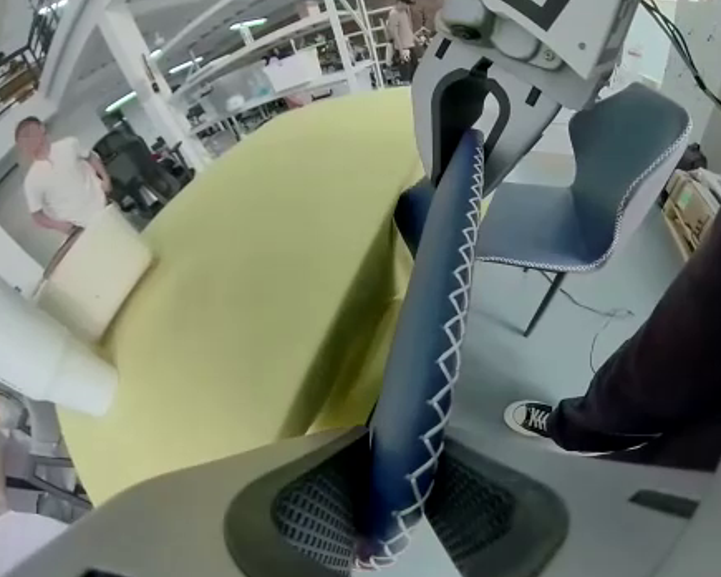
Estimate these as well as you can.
(1) From this vantage point, how far off is the chair at pixel x=423, y=329 (centimetres)? Leave out the unit.
Solution: 9.8
(2) Could you estimate how far pixel x=329, y=95 is from the camera (centimetres)? Leave out the unit.
Solution: 160.7
(3) From the camera, how far is pixel x=270, y=133 (centimetres)? Leave out the unit.
Solution: 72.5
